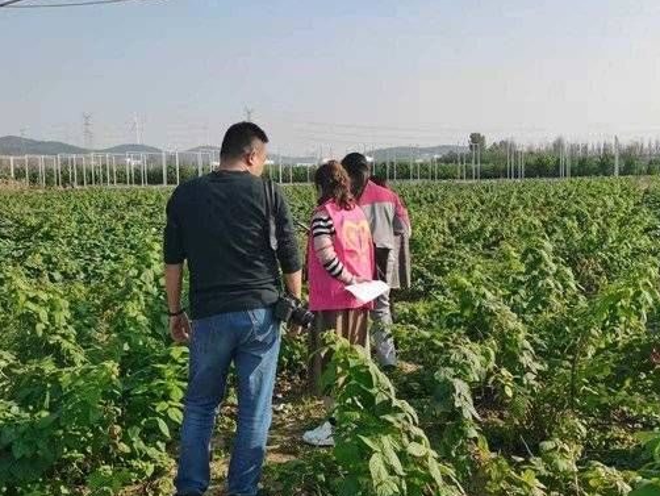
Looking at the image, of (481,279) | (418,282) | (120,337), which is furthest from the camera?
(418,282)

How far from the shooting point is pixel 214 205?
3.47 metres

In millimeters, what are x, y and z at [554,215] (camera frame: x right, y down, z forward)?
(4300, -631, 14656)

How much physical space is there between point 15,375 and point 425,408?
2239 millimetres

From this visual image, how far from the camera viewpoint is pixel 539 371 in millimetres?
4577

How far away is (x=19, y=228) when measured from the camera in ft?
53.8

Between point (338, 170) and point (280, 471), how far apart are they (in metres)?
1.81

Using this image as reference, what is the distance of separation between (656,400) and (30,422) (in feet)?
10.1

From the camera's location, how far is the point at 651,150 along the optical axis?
65.5 m

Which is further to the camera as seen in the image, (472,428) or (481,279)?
(481,279)

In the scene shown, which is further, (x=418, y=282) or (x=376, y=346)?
(x=418, y=282)

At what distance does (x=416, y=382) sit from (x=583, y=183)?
2523 cm

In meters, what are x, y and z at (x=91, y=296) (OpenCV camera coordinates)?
(-2.01, 0.41, 6.74)

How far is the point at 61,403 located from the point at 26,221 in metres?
14.0

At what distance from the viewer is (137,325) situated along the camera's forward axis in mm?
4577

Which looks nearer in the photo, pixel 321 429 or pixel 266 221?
pixel 266 221

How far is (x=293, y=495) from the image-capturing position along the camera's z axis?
365 cm

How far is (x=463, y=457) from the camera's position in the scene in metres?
3.19

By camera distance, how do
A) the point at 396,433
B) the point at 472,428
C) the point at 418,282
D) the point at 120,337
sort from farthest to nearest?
the point at 418,282 → the point at 120,337 → the point at 472,428 → the point at 396,433

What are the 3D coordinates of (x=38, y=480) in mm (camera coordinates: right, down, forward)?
(-1288, 1033, 3562)

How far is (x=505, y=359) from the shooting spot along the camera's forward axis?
4307 millimetres

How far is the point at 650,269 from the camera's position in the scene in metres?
4.77

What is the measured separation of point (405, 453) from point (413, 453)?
139 mm
